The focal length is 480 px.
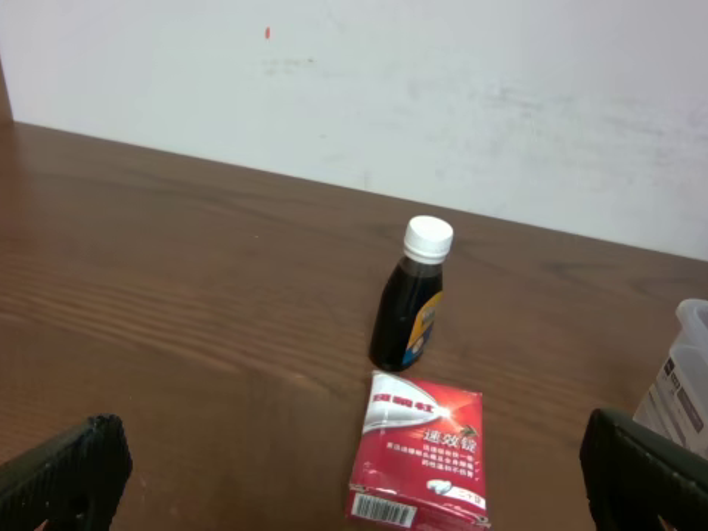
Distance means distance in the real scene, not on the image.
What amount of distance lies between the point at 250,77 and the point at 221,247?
224mm

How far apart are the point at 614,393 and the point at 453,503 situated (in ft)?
0.67

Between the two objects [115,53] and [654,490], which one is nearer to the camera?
[654,490]

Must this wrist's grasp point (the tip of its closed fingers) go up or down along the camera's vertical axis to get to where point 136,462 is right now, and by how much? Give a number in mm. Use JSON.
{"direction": "down", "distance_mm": 75}

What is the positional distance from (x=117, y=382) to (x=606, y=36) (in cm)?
53.7

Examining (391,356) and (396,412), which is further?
(391,356)

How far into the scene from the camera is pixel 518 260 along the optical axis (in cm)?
52.4

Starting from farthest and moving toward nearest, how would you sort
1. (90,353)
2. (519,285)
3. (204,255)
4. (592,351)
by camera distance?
(519,285)
(204,255)
(592,351)
(90,353)

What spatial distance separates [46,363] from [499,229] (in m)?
0.48

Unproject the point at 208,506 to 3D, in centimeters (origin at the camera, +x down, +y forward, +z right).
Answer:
(12.5, 24.5, -7.5)

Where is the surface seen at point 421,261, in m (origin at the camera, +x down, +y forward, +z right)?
(-0.002, 0.308, 0.043)

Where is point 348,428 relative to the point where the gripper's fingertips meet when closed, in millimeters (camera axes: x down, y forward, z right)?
(69, 207, -1)

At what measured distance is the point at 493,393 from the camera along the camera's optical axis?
34.9 centimetres

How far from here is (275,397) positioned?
12.35 inches

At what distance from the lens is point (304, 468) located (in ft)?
0.90

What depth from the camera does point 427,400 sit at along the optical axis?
0.930ft

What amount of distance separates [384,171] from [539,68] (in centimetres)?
20.2

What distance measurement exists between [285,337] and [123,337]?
11.6 cm

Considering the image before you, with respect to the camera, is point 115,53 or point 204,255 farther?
point 115,53

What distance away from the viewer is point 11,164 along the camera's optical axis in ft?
1.77

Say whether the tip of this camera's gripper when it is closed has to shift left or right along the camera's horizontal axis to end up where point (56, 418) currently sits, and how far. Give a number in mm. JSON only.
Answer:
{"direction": "left", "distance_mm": 171}

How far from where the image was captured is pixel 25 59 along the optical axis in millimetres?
586

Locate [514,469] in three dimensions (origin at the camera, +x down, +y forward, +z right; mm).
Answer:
(126, 295, 99)

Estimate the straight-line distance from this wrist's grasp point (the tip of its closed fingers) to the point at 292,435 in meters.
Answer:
0.21

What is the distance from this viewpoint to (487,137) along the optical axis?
0.55 m

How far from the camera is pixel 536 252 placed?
1.795 feet

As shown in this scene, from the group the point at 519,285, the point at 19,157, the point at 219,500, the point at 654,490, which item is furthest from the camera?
the point at 19,157
